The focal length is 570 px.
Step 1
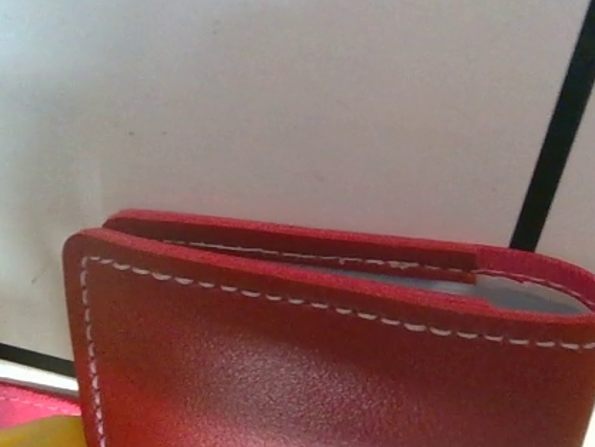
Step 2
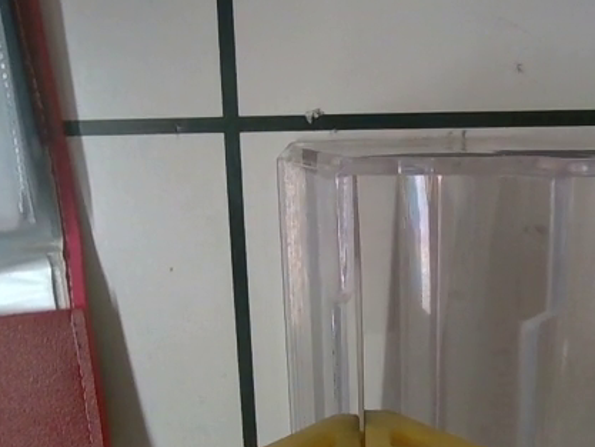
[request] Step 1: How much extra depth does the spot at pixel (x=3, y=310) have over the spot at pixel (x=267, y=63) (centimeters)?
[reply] 2.8
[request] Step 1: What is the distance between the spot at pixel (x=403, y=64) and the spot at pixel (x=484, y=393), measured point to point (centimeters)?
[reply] 4.3
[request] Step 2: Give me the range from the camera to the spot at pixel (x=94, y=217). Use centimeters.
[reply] 15.3
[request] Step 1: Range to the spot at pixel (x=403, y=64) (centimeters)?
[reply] 7.4
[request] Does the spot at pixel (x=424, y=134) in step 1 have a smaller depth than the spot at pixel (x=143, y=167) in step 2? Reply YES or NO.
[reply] YES
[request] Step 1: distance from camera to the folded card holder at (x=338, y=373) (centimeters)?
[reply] 7.3
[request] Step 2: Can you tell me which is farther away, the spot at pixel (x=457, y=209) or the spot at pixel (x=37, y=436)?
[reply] spot at pixel (x=37, y=436)
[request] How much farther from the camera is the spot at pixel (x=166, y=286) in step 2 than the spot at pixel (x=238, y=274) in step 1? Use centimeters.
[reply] 8.1
